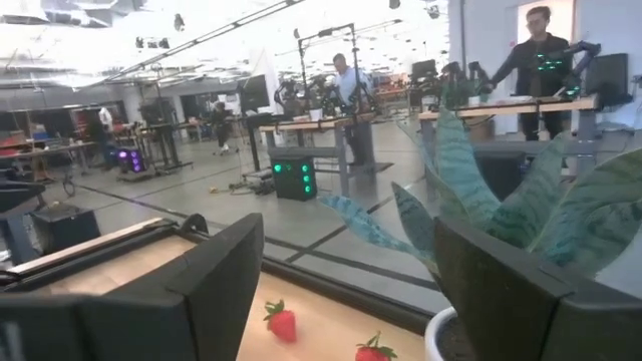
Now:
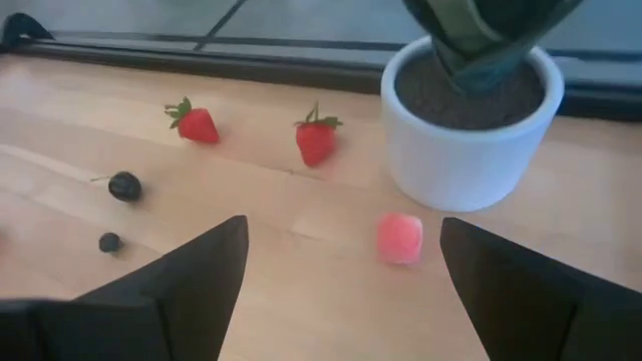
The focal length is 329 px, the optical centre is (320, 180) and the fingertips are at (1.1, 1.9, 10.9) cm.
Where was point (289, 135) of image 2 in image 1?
[348, 352]
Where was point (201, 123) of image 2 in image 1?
[286, 323]
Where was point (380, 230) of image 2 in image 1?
out of view
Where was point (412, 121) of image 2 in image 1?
out of view
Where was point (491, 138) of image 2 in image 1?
out of view
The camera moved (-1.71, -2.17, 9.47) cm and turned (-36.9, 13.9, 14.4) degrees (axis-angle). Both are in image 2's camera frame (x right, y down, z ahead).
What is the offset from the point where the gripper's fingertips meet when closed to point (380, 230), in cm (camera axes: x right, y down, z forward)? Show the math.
Same point in image 1: out of view, so can't triangulate
Depth ≈ 21.5 cm
Right of the camera = (x − centre x) × depth ÷ focal length = (380 − 320) × 21.5 ÷ 329 = 3.9 cm
Down from the camera = (y − centre y) × depth ÷ focal length = (230 − 180) × 21.5 ÷ 329 = 3.3 cm
From the fingertips = (right, down, depth) − fingertips = (3.9, 3.3, 21.5) − (1.1, 1.9, 10.9) = (2.8, 1.4, 10.6) cm
If I closed now, would that point be between the fingertips? no
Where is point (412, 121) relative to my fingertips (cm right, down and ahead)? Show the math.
Same point in image 1: out of view, so can't triangulate
Depth ≈ 17.2 cm
Right of the camera = (x − centre x) × depth ÷ focal length = (412 − 320) × 17.2 ÷ 329 = 4.8 cm
Down from the camera = (y − centre y) × depth ÷ focal length = (121 − 180) × 17.2 ÷ 329 = -3.1 cm
From the fingertips = (right, down, depth) − fingertips = (4.8, -3.1, 17.2) − (1.1, 1.9, 10.9) = (3.7, -5.0, 6.3) cm
If I closed now, would that point be between the fingertips? no
